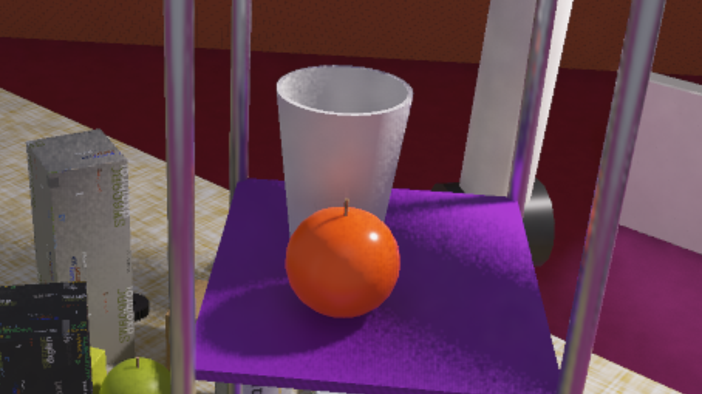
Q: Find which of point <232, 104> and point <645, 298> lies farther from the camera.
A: Point <645, 298>.
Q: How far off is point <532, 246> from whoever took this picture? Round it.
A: 37 inches.
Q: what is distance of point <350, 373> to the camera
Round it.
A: 21 inches.
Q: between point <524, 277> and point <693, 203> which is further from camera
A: Point <693, 203>.
